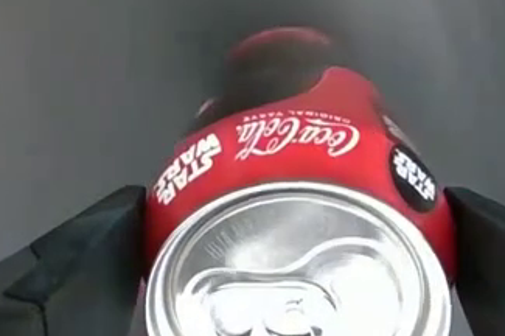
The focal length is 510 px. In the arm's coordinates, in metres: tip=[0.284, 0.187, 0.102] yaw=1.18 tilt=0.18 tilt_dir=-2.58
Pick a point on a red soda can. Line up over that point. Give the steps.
Red soda can: pixel (288, 168)
Spot straight below the gripper: (298, 201)
Gap right in the image ≈ 0.000 m
Gap up in the image ≈ 0.014 m
Image right, in the arm's axes = (cos(yaw), sin(yaw)) = (cos(1.18), sin(1.18)) = (0.381, 0.925)
Image up, in the arm's axes = (-sin(yaw), cos(yaw)) = (-0.925, 0.381)
Move = gap right × image right + gap up × image up = 0.000 × (0.381, 0.925) + 0.014 × (-0.925, 0.381) = (-0.013, 0.005) m
New position = tip + move = (0.284, 0.187) + (-0.013, 0.005) = (0.271, 0.192) m
Length of the move = √((-0.013)² + 0.005²) = 0.014 m
Lined up before moving (within 0.02 m)? 0.014 < 0.02, so yes
